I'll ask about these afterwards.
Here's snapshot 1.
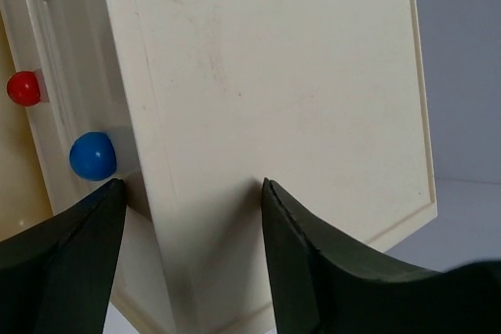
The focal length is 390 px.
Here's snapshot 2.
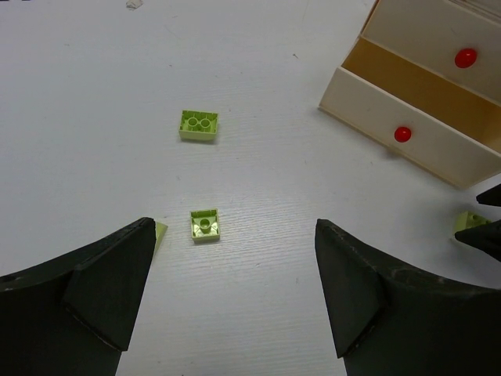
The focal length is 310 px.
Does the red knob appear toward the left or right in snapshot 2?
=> right
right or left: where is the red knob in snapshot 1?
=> left
